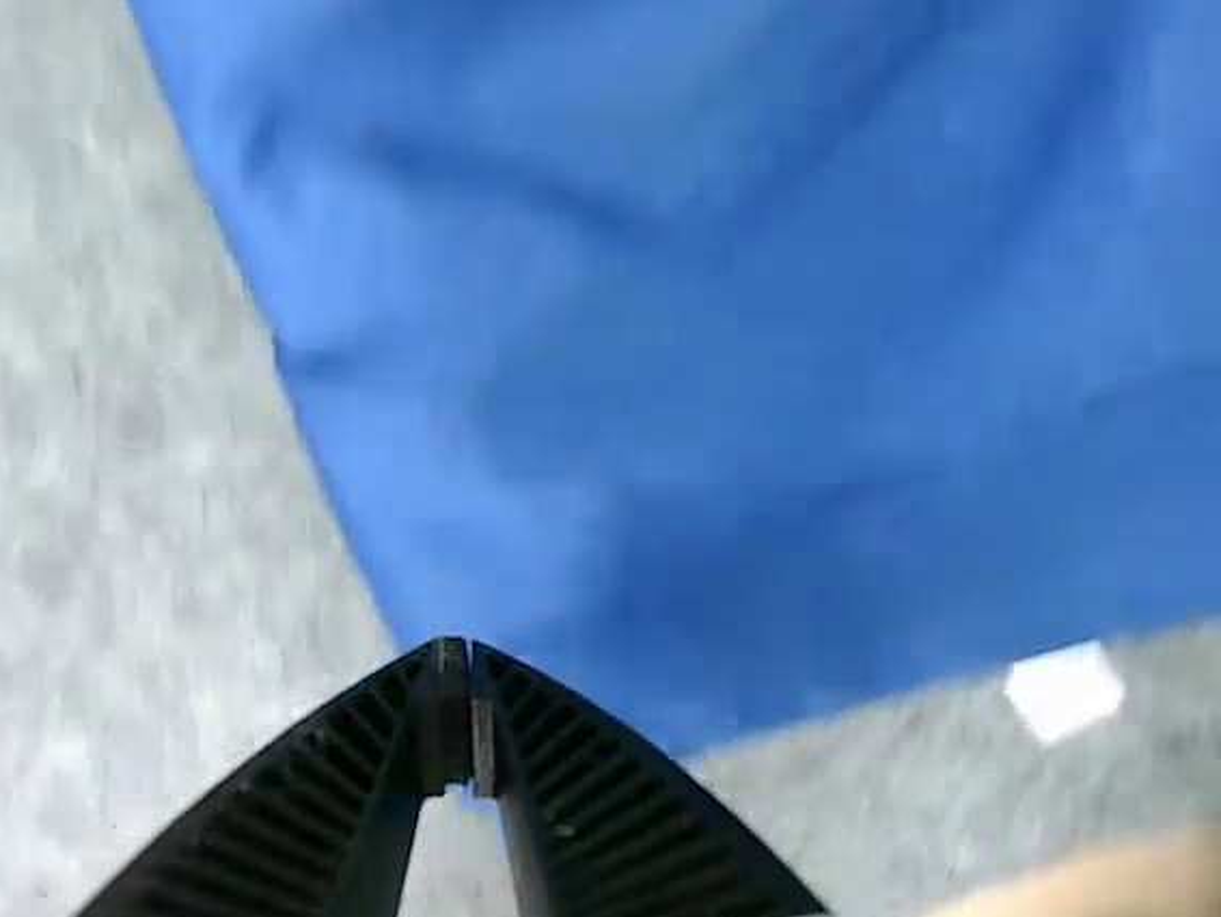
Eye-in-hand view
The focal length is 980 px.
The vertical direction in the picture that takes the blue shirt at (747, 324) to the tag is down.
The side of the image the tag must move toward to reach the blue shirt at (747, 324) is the left.
